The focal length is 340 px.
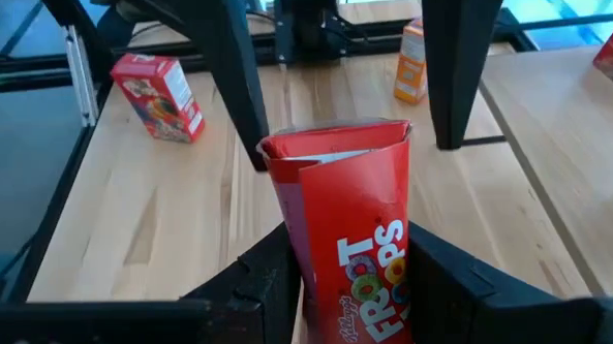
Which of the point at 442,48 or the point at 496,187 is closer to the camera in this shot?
the point at 442,48

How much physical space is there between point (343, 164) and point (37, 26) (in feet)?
11.096

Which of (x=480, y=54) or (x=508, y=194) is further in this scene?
(x=508, y=194)

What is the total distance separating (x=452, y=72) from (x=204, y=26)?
0.248 feet

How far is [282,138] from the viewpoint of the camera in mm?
83

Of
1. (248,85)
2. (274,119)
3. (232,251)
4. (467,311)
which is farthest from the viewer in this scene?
(274,119)

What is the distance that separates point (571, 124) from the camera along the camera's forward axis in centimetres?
29.3

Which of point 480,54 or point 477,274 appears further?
point 480,54

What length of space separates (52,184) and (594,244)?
0.660 metres

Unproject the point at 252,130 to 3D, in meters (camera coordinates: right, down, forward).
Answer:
(-0.017, -0.013, 0.107)

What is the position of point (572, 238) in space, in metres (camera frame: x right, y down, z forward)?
(0.192, 0.048, 0.234)

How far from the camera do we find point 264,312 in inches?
2.42

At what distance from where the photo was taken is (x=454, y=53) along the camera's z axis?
3.90 inches

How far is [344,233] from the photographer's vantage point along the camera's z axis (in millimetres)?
77

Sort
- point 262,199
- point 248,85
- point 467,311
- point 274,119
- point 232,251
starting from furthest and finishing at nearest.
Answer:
point 274,119
point 262,199
point 232,251
point 248,85
point 467,311

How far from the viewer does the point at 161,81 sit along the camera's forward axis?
0.425 m

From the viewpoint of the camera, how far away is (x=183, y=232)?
1.399 feet

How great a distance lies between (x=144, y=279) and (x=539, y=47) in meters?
0.709

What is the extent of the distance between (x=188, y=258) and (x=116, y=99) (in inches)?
13.72

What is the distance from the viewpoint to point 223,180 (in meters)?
0.470

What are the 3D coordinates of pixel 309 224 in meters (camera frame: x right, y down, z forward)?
(0.001, 0.012, 0.077)

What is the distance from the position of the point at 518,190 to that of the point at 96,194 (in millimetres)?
569

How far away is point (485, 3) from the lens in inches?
3.72
